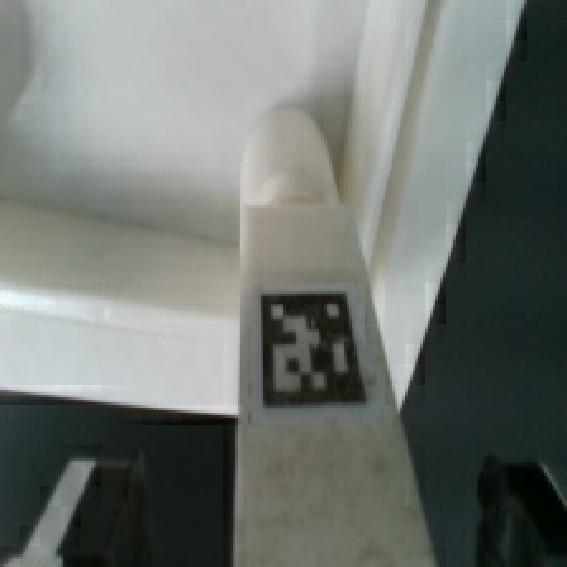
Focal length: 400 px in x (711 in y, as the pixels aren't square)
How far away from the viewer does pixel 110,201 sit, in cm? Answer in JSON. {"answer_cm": 14.4}
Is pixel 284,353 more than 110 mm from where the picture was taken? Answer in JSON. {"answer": false}
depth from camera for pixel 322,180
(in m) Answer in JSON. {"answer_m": 0.123}
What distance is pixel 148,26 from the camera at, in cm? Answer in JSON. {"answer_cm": 12.4}
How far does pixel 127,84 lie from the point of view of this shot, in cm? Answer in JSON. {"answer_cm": 13.0}
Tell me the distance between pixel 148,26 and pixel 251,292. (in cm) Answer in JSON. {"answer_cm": 6.5}
